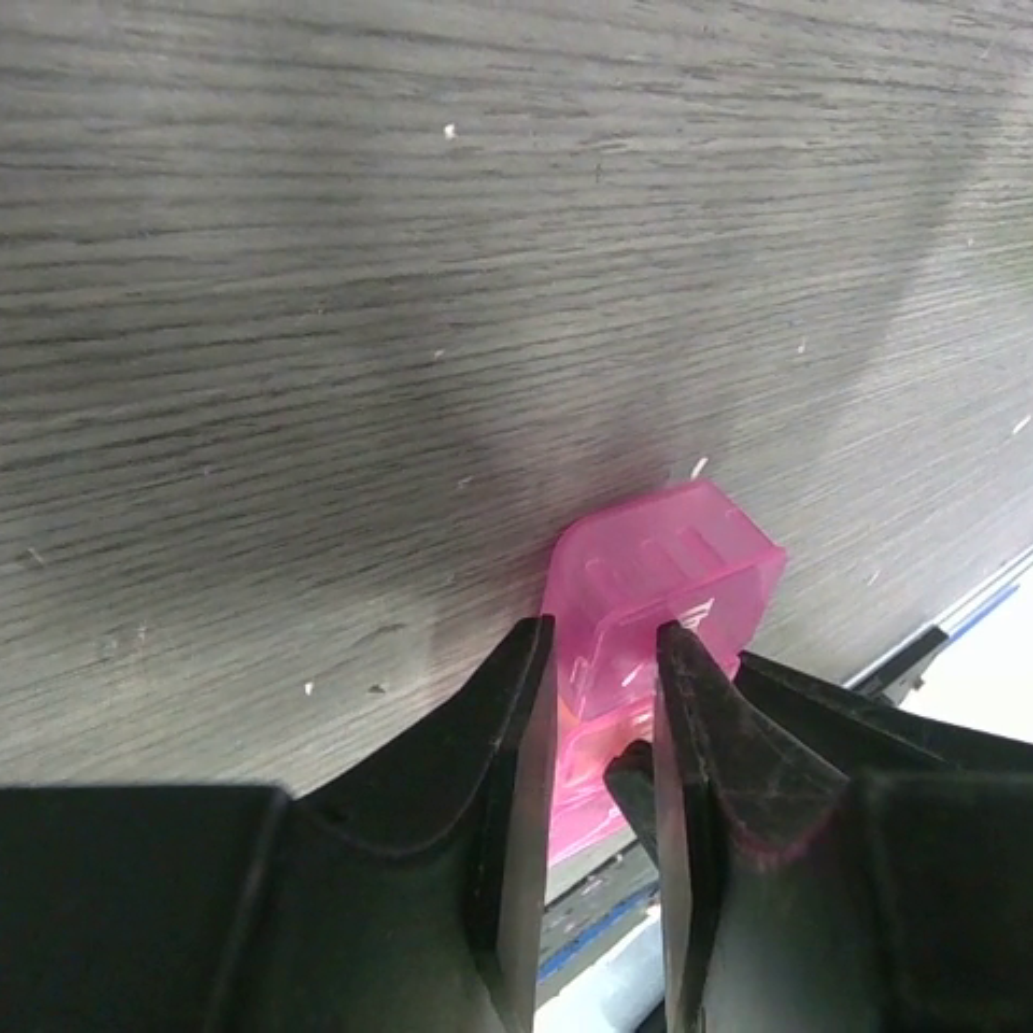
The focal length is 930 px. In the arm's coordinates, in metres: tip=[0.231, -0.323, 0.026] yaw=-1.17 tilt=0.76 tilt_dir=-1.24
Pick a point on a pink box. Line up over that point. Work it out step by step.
Pink box: at (661, 560)
Going straight down, the gripper lands at: (592, 632)
Error right in the image ≈ 0.012 m
Error up in the image ≈ 0.012 m
Image right, in the arm's axes = (cos(yaw), sin(yaw)) = (cos(-1.17), sin(-1.17)) = (0.390, -0.921)
Image up, in the arm's axes = (-sin(yaw), cos(yaw)) = (0.921, 0.390)
Move = error right × image right + error up × image up = 0.012 × (0.390, -0.921) + 0.012 × (0.921, 0.390) = (0.016, -0.006) m
Target = tip + move = (0.231, -0.323) + (0.016, -0.006) = (0.247, -0.329) m
Distance to move = √(0.016² + (-0.006)²) = 0.017 m
Lined up already (within 0.02 m)? 0.017 < 0.02, so yes
